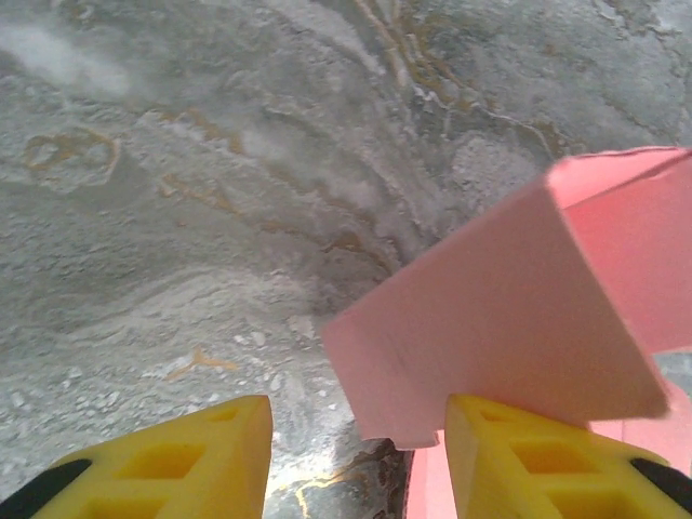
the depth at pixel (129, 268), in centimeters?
approximately 12.2 cm
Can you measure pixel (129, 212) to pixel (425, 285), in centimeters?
approximately 8.7 cm
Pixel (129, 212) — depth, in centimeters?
approximately 12.2 cm
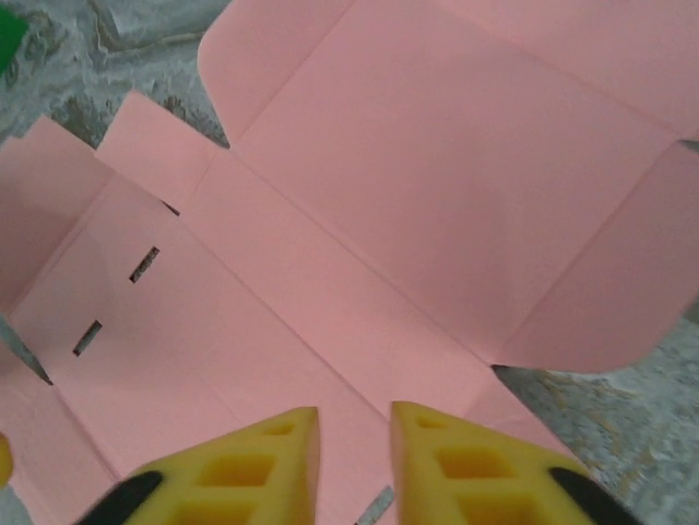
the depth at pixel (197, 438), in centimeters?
approximately 17.9 cm
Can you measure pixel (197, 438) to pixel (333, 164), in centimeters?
approximately 12.9 cm
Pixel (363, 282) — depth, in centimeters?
approximately 17.0 cm
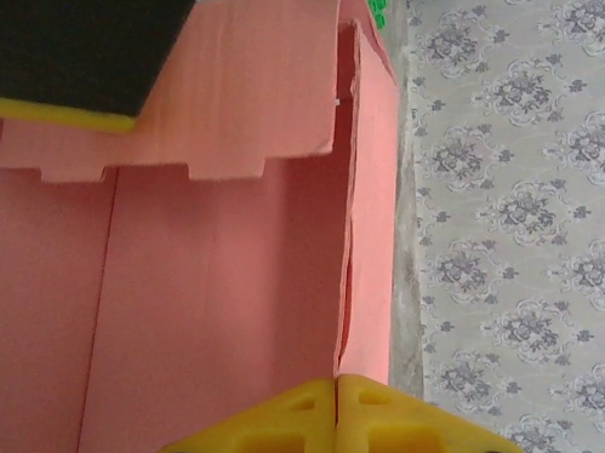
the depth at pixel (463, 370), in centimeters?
approximately 48.7 cm
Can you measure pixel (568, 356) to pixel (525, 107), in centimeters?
approximately 24.3 cm
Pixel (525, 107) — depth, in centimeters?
approximately 44.1 cm
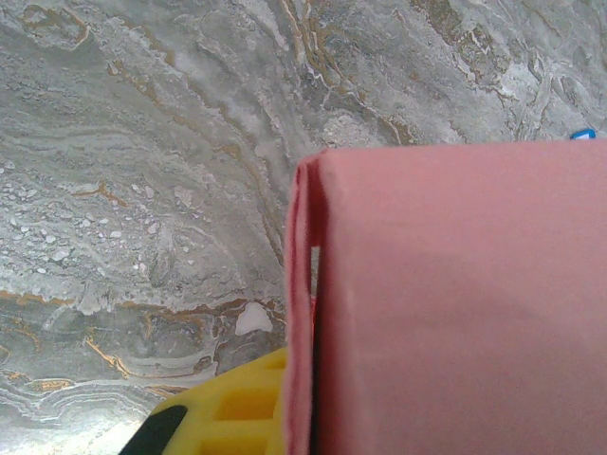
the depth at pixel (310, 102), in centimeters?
approximately 21.2 cm
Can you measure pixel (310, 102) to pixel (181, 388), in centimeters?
approximately 16.8 cm
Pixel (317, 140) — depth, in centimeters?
approximately 21.6 cm
